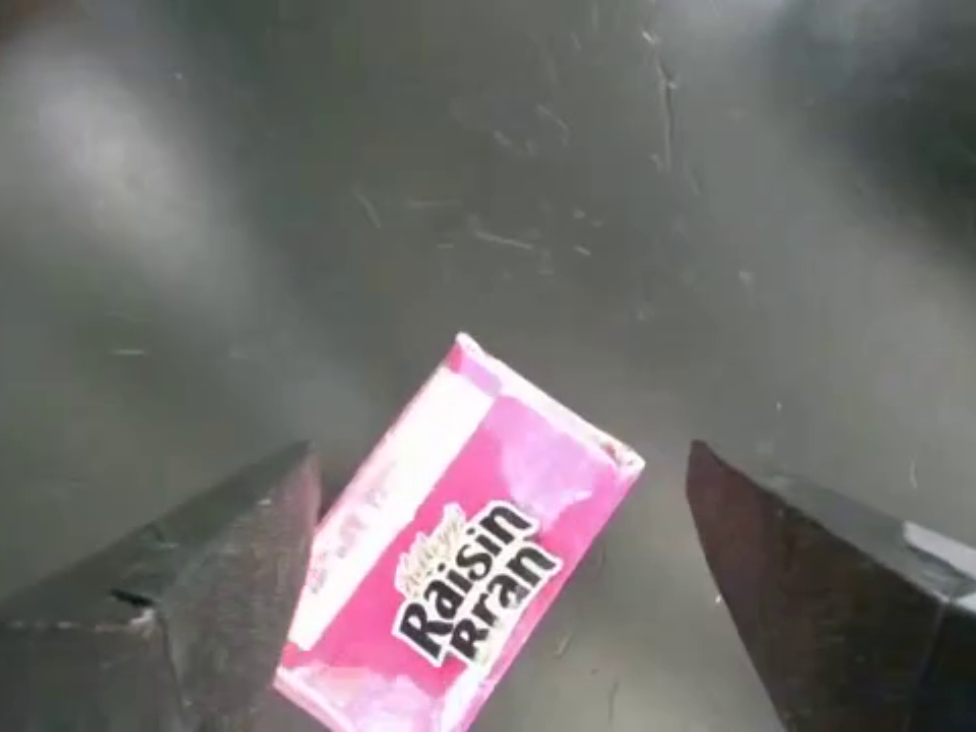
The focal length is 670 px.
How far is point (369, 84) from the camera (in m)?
0.259
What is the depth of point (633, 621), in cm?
23.5
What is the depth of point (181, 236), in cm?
25.0
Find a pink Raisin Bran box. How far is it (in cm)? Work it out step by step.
Location: (491, 484)
Edges: (345, 496), (535, 625)
Apparent size = sqrt((535 - 345)^2 + (625 - 496)^2) = 230 px
Real size: about 4.1 cm
Depth = focal length * real size / apparent size = 670 * 4.1 / 230 = 11.9 cm
